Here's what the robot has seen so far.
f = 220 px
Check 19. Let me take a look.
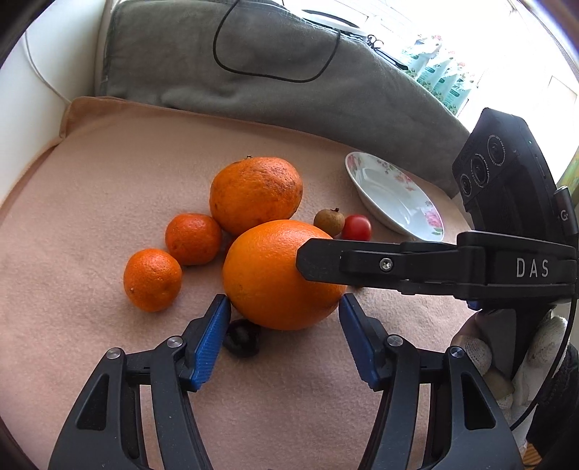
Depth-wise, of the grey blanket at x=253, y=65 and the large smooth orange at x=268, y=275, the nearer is the large smooth orange.
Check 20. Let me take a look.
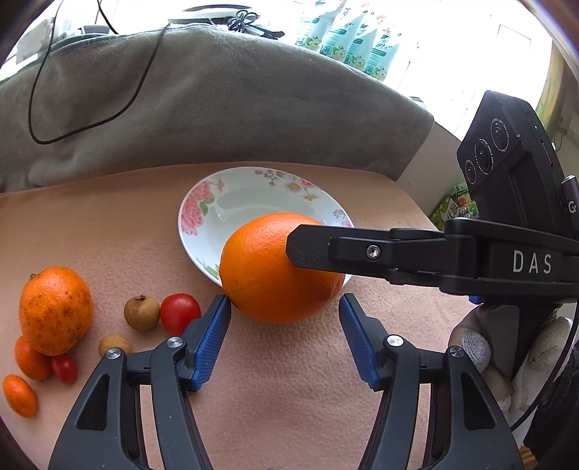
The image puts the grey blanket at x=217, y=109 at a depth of 209 millimetres.
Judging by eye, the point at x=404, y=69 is 937 millimetres from the camera.
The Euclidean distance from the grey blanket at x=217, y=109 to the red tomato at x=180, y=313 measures 211 millimetres.
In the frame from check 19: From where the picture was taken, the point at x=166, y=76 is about 222 millimetres away.
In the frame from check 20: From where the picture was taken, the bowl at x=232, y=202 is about 239 millimetres away.
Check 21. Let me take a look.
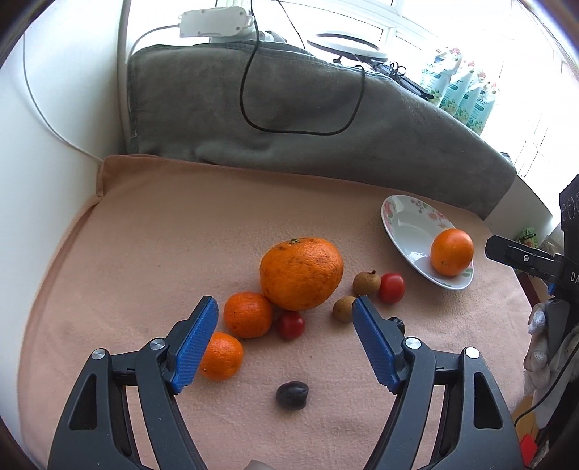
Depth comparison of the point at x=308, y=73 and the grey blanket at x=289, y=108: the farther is the grey blanket at x=289, y=108.
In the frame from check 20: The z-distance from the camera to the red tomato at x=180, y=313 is 135 millimetres.
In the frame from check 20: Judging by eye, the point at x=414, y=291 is 238 millimetres from the camera.
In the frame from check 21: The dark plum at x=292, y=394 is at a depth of 132 millimetres.
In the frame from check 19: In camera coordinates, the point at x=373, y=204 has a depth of 227 millimetres.
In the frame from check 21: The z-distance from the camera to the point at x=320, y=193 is 328 millimetres.
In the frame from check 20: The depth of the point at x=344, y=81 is 242 millimetres.
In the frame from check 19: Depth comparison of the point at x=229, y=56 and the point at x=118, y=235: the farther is the point at x=229, y=56.
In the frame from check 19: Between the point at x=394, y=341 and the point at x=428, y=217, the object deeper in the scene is the point at x=428, y=217.
